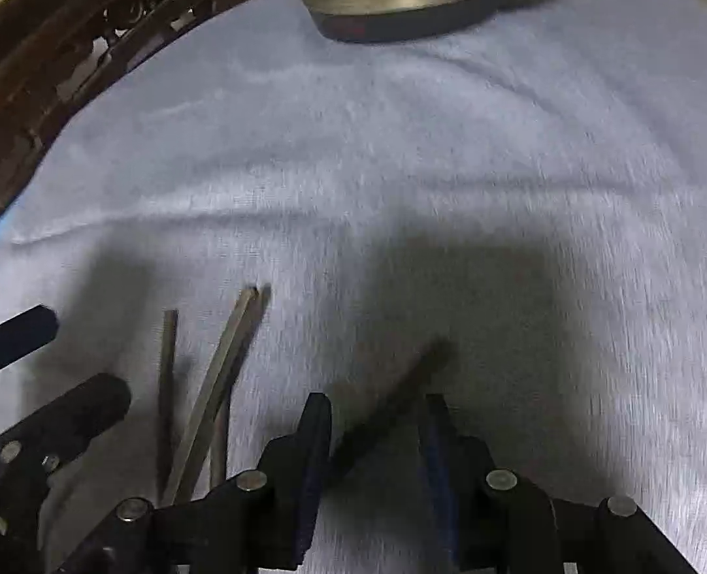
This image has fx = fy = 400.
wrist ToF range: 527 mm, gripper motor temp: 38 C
Query: Give me the depth of the surface at (411, 563). Answer in a sentence.
Result: Relative to the camera, the surface at (411, 563) sits at a depth of 0.103 m.
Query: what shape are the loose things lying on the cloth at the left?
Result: They're long, thin and straight, like sticks.
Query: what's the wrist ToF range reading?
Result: The wrist ToF range reads 527 mm.
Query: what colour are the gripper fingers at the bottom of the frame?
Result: The gripper fingers are black.
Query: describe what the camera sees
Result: Black gripper fingers are over a wrinkled pale cloth with a few thin sticks on it, with carved dark wood at the top left and the base of a round object at the top.
Query: Depth of the dark chopstick near (391, 401) from the viewer? Answer in a sentence.
Result: The dark chopstick near (391, 401) is at a depth of 0.130 m.
Query: how far away is the surface at (658, 454) from the camera in this shot
Answer in a sentence.
Result: The distance from the camera to the surface at (658, 454) is 0.094 m.
Query: hey which is further back, the surface at (525, 282) or the surface at (310, 458)
Answer in a sentence.
Result: For the surface at (525, 282) versus the surface at (310, 458), the deeper object is the surface at (525, 282).
